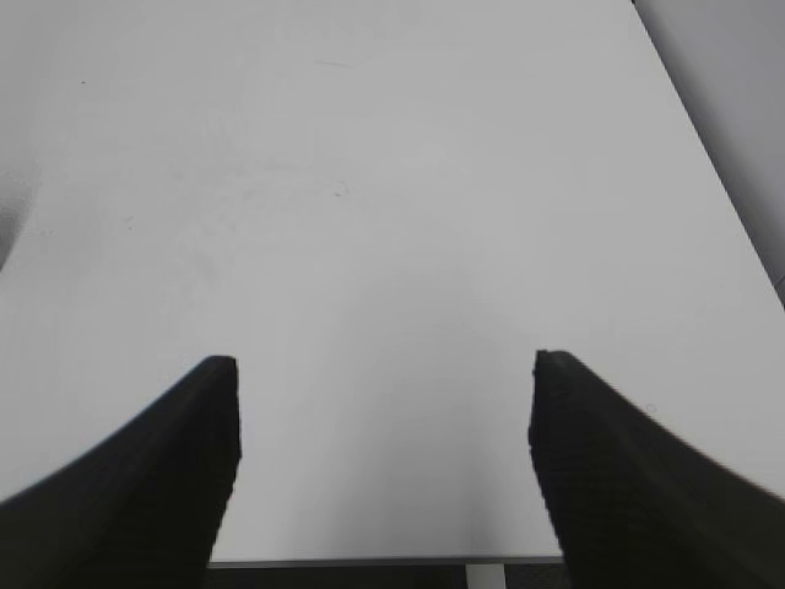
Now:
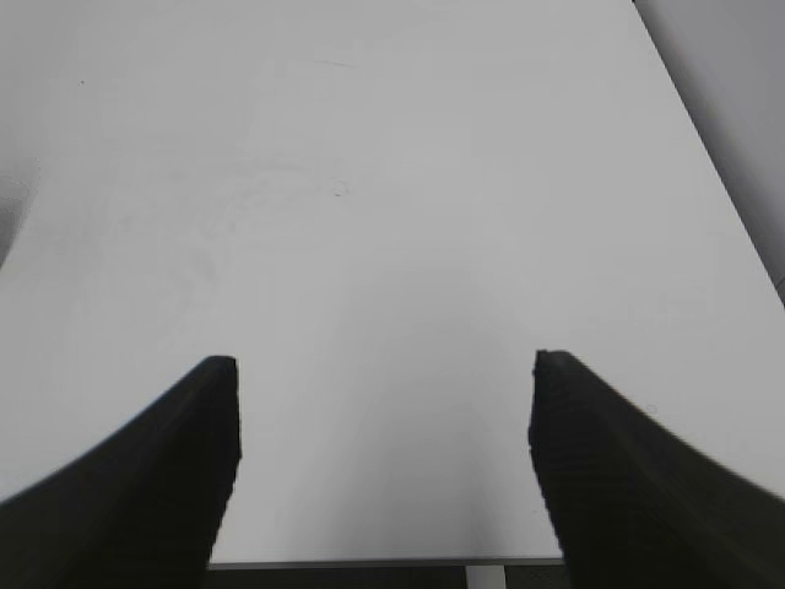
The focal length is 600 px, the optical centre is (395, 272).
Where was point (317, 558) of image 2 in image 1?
[317, 558]
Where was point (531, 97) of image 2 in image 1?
[531, 98]
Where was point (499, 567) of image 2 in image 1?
[499, 566]
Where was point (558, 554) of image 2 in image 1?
[558, 553]
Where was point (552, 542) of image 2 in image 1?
[552, 542]
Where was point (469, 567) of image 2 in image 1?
[468, 566]
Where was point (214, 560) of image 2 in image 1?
[214, 559]
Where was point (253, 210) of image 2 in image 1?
[253, 210]
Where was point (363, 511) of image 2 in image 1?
[364, 510]
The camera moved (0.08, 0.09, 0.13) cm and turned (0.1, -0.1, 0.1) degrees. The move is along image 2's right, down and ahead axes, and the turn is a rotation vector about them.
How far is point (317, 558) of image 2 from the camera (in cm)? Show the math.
Same point in image 1: (317, 558)
Lens distortion: small
Without the rotation = (317, 558) rotated by (-0.1, 0.1, -0.1) degrees = (319, 559)
Parallax in x = 319 - 317 = 2 px, too small to triangulate
Depth ≈ 31.4 cm
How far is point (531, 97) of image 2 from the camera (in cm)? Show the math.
Same point in image 1: (531, 98)
Lens distortion: small
Without the rotation = (531, 98) rotated by (-0.1, 0.1, -0.1) degrees = (532, 99)
Parallax in y = 99 - 97 = 2 px, too small to triangulate
Depth ≈ 55.4 cm
